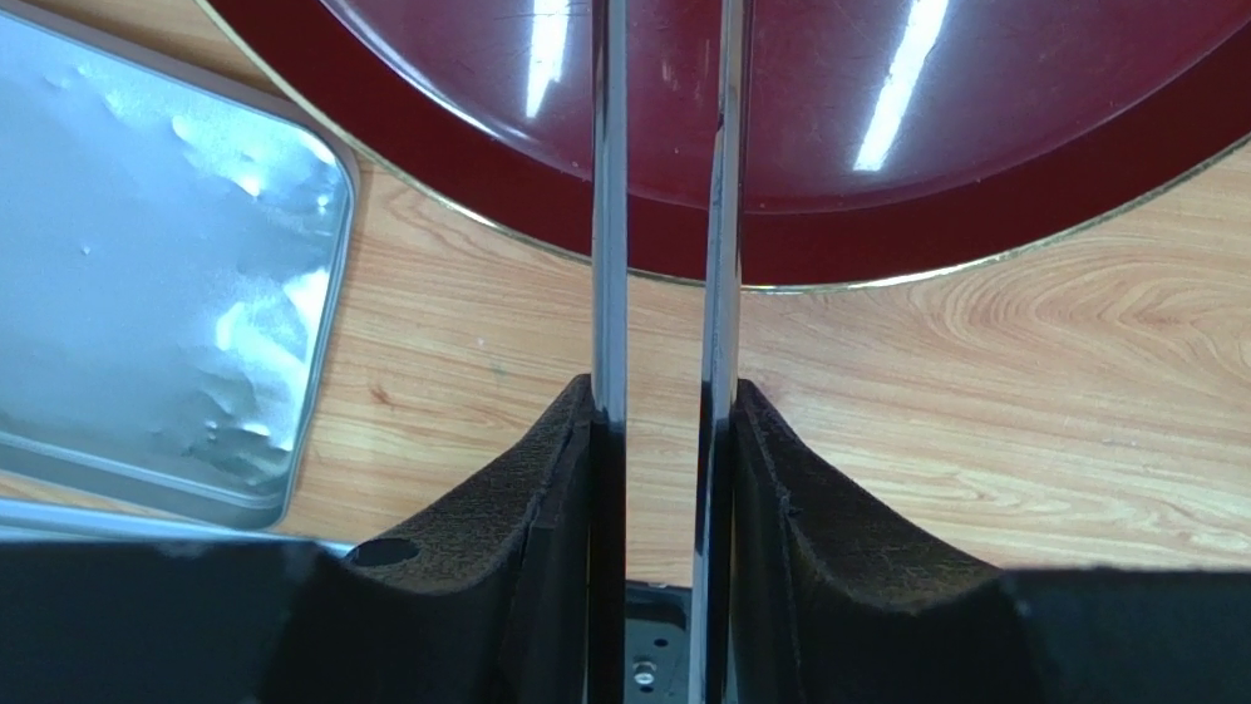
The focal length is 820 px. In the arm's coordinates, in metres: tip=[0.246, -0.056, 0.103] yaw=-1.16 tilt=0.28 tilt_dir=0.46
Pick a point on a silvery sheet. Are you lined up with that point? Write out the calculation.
Silvery sheet: at (102, 197)
Spot straight below the gripper: (673, 174)
Offset right in the picture ≈ -0.168 m
Offset up in the picture ≈ -0.011 m
Picture right, in the arm's axes = (cos(yaw), sin(yaw)) = (cos(-1.16), sin(-1.16)) = (0.399, -0.917)
Picture up, in the arm's axes = (-sin(yaw), cos(yaw)) = (0.917, 0.399)
Move = offset right × picture right + offset up × picture up = -0.168 × (0.399, -0.917) + (-0.011) × (0.917, 0.399) = (-0.077, 0.150) m
New position = tip + move = (0.246, -0.056) + (-0.077, 0.150) = (0.169, 0.094) m
Length of the move = √((-0.077)² + 0.150²) = 0.169 m
Lined up (within 0.02 m)? 0.169 ≥ 0.02, so no
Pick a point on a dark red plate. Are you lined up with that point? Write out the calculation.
Dark red plate: at (1055, 6)
Spot straight below the gripper: (673, 174)
Offset right in the picture ≈ 0.093 m
Offset up in the picture ≈ 0.048 m
Picture right, in the arm's axes = (cos(yaw), sin(yaw)) = (cos(-1.16), sin(-1.16)) = (0.399, -0.917)
Picture up, in the arm's axes = (-sin(yaw), cos(yaw)) = (0.917, 0.399)
Move = offset right × picture right + offset up × picture up = 0.093 × (0.399, -0.917) + 0.048 × (0.917, 0.399) = (0.081, -0.066) m
New position = tip + move = (0.246, -0.056) + (0.081, -0.066) = (0.327, -0.122) m
Length of the move = √(0.081² + (-0.066)²) = 0.104 m
Lined up (within 0.02 m)? 0.104 ≥ 0.02, so no
